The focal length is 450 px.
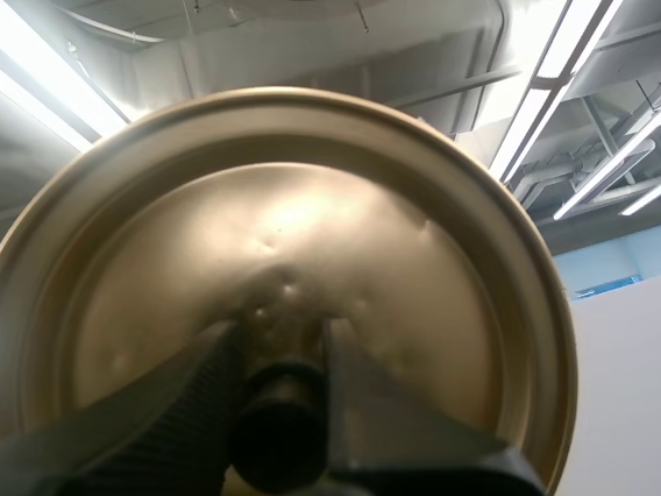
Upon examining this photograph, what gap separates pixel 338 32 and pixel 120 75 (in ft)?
3.41

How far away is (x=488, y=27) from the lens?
2.13 m

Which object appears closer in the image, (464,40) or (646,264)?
(464,40)

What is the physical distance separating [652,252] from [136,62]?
4.93 metres

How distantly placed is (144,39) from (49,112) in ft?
4.68

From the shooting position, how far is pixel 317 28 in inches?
80.37

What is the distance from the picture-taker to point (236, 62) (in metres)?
2.14

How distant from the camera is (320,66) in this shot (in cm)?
222.3

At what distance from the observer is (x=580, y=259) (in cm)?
472.6

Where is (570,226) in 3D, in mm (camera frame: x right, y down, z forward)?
(2608, -233, 4844)

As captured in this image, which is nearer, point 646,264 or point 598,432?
point 598,432

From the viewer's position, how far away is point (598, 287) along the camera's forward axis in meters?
4.54

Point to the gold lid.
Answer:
(282, 250)

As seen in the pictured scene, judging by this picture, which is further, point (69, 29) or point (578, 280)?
point (578, 280)

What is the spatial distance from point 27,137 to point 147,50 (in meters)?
0.78

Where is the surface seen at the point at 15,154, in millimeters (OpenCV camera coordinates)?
(-1617, -482, 2317)

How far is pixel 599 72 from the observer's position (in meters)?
2.37

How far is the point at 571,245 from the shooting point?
479.8cm
